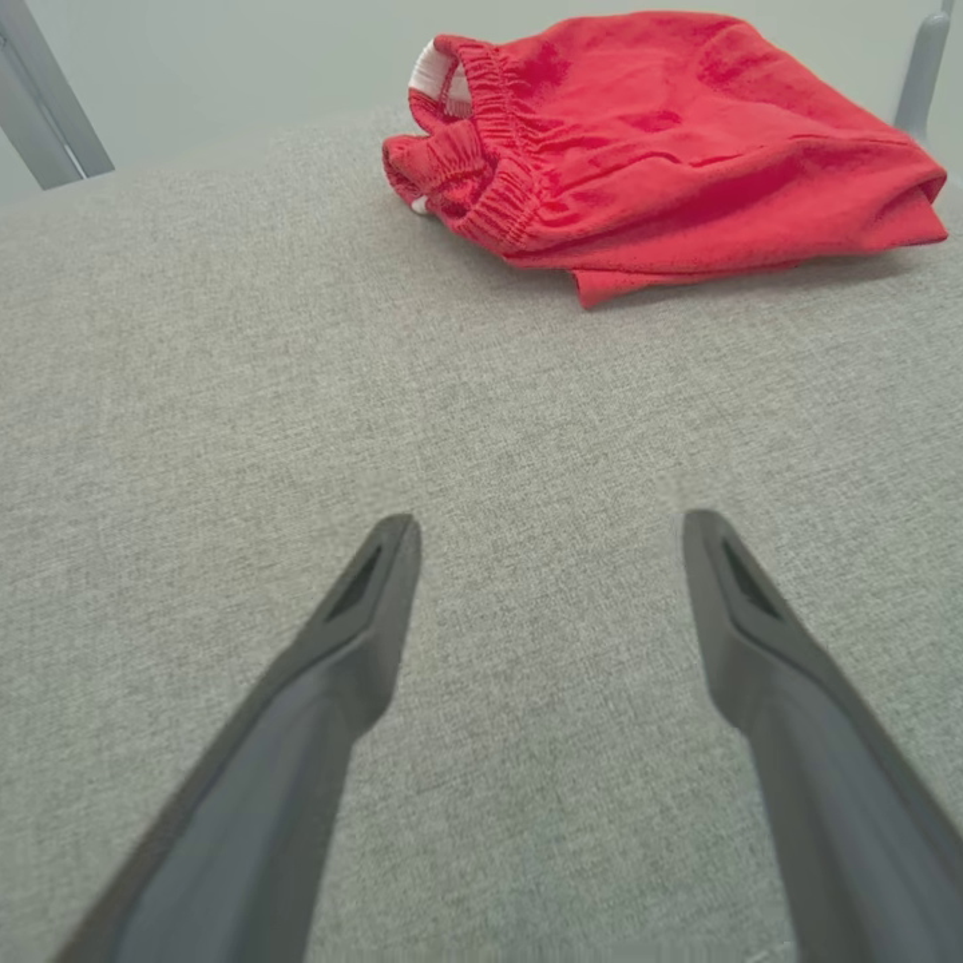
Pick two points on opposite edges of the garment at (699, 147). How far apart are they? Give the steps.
Actual size ≈ 19.7 cm
Opposite edges: (392, 185), (886, 125)
Size in the image = sqrt((886 - 392)^2 + (185 - 125)^2) = 498 px
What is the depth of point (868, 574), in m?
0.169
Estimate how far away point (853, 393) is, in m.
0.202
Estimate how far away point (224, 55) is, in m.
0.591
